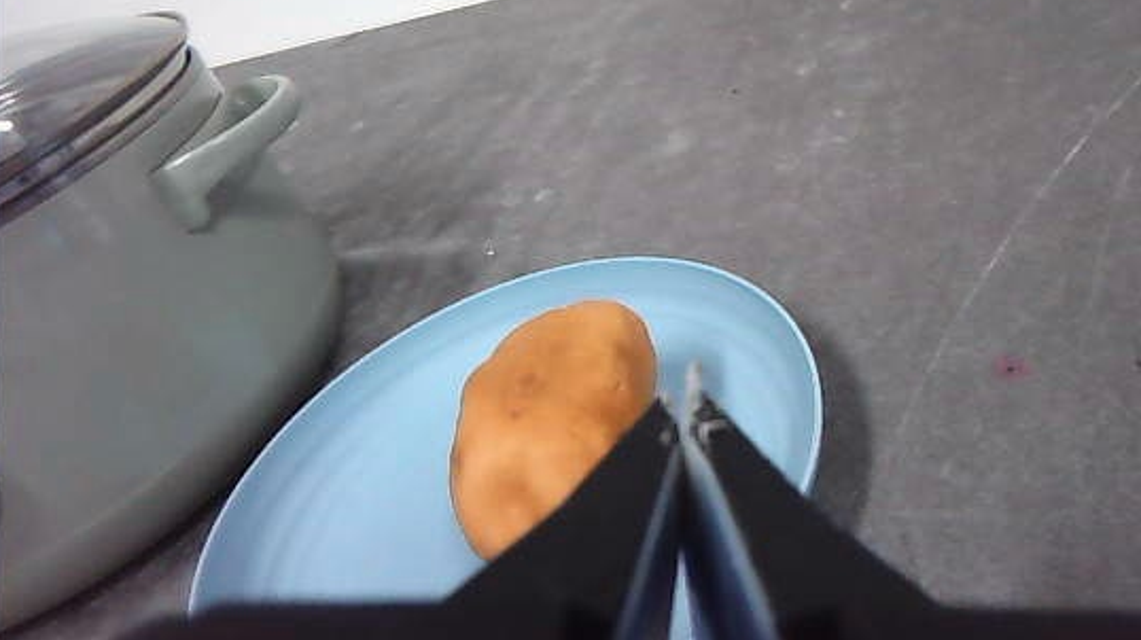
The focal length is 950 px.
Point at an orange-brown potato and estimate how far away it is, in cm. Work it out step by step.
Pixel: (567, 380)
Edge pixels: (455, 504), (634, 312)
Apparent span = √((634 − 455)² + (504 − 312)²) = 262 px
True span ≈ 7.9 cm
Depth = focal length × true span ÷ apparent span = 950 × 7.9 ÷ 262 = 28.6 cm
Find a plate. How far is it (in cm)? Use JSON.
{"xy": [340, 513], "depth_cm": 32.1}
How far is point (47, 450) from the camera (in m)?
0.295
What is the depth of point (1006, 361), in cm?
29.9
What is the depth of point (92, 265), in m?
0.302
